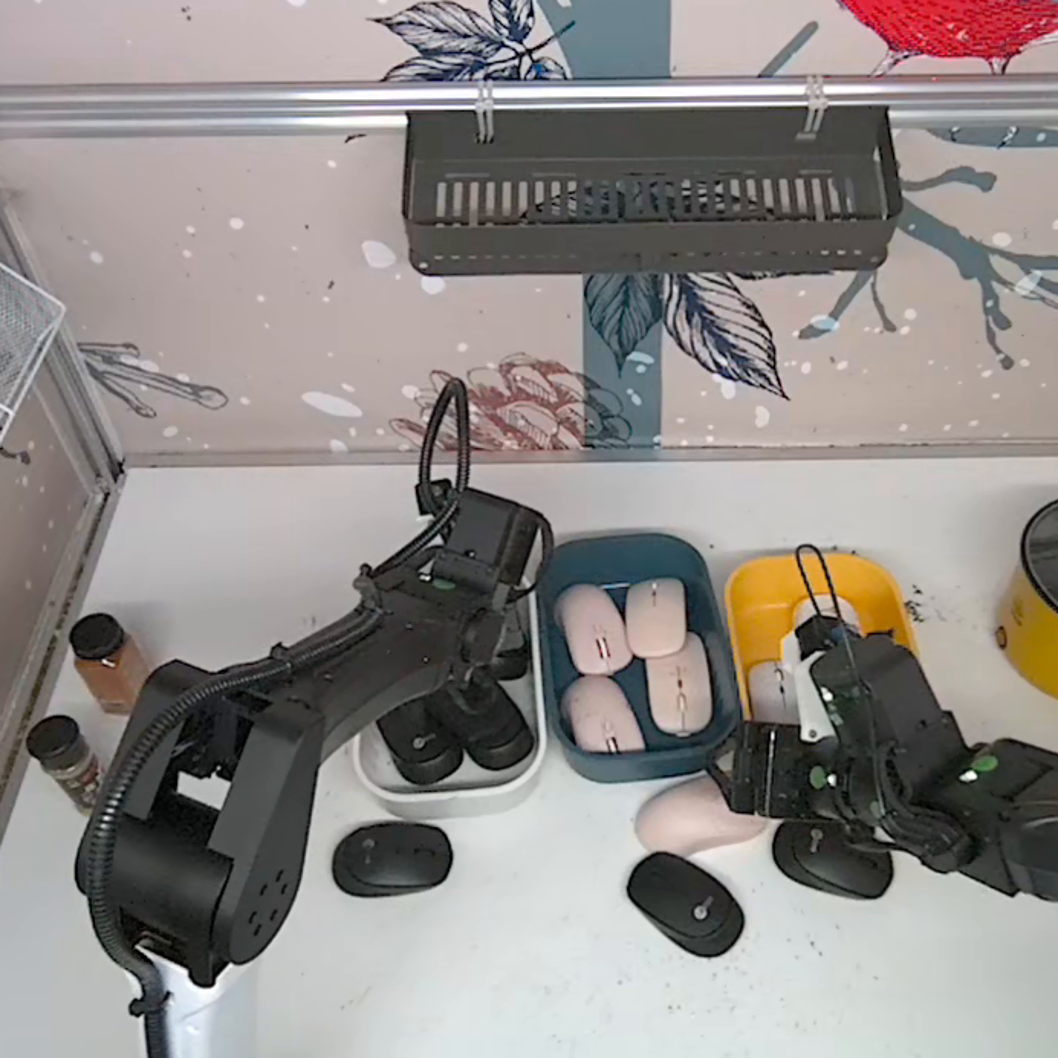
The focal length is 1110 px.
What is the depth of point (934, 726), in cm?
68.8
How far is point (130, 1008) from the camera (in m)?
0.549
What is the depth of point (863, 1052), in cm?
83.7
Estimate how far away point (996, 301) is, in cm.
114.1
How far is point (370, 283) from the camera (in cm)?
111.4
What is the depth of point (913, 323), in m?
1.162
